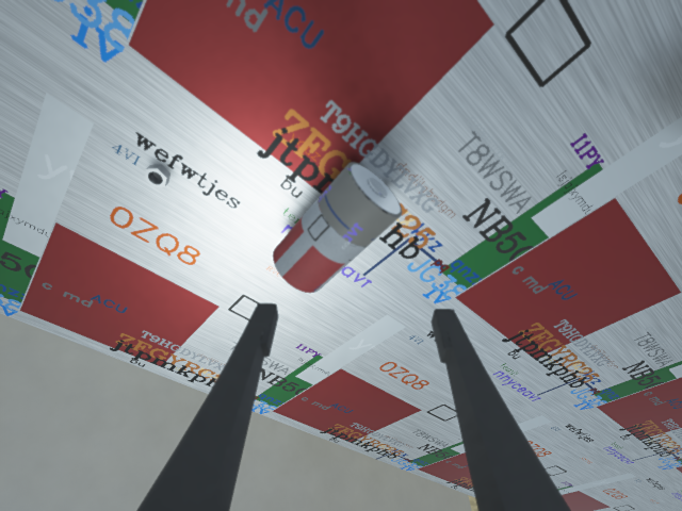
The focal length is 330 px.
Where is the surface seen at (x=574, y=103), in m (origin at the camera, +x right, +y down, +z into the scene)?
(0.099, -0.064, 0.141)

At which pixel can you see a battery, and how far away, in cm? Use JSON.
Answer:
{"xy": [336, 229], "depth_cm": 14.5}

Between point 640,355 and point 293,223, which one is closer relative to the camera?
point 293,223

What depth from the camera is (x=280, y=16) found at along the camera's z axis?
0.124 meters

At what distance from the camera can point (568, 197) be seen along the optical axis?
169mm

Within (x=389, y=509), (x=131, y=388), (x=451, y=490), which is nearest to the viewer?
(x=131, y=388)

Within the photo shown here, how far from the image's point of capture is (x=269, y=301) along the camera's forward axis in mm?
221

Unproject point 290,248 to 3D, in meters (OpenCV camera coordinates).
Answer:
(-0.024, -0.003, 0.160)

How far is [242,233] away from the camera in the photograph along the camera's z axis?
0.186m

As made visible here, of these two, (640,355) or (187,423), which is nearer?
(640,355)

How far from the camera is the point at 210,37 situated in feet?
0.421

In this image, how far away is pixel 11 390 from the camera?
42.7cm

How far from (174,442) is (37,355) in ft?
0.750

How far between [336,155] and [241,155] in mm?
45

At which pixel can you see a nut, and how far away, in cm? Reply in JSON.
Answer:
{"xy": [155, 180], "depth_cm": 16.4}

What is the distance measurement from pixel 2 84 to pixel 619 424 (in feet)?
1.658

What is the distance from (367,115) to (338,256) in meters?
0.063

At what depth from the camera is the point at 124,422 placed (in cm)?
48.7

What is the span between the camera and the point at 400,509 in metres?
0.730
